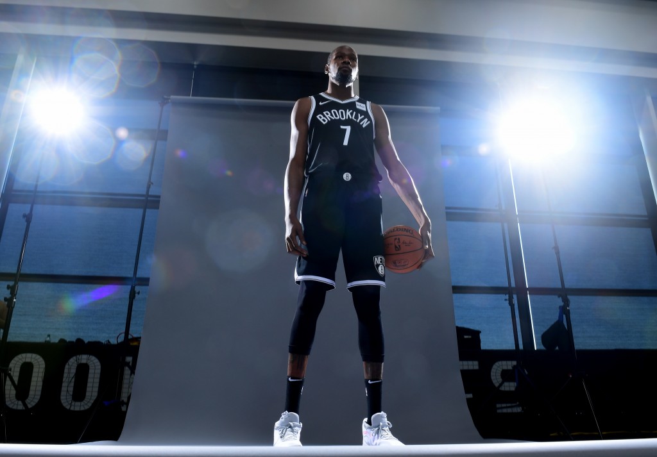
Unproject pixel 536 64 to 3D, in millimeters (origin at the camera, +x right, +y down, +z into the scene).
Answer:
(1789, -1411, 3320)

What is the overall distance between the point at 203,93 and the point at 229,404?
253 cm

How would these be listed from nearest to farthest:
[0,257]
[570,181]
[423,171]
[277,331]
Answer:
[277,331], [423,171], [0,257], [570,181]

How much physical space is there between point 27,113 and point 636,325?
6248 mm

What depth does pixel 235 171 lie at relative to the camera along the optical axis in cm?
292

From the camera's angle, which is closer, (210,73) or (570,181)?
(210,73)

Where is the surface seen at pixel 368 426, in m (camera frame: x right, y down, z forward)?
(0.14, 0.69, 1.35)

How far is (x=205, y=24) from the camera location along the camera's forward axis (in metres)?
3.11

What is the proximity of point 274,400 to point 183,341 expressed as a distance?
0.68 meters

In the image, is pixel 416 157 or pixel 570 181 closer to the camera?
pixel 416 157

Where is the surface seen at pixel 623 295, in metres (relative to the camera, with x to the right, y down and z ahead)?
(3.17, 0.72, 4.15)

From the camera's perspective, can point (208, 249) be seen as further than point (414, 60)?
No

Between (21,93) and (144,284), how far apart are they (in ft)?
6.12

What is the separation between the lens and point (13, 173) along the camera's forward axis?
3316mm

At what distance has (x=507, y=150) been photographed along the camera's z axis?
146 inches

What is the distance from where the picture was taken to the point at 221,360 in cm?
241

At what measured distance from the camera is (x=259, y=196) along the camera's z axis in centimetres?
285

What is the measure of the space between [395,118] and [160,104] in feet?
6.78

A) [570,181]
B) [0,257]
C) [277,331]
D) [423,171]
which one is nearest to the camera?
[277,331]

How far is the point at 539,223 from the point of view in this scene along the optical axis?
14.0ft

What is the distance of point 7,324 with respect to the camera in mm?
2795

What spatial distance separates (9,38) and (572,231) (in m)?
5.67

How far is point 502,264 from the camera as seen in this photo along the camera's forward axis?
4.41 metres
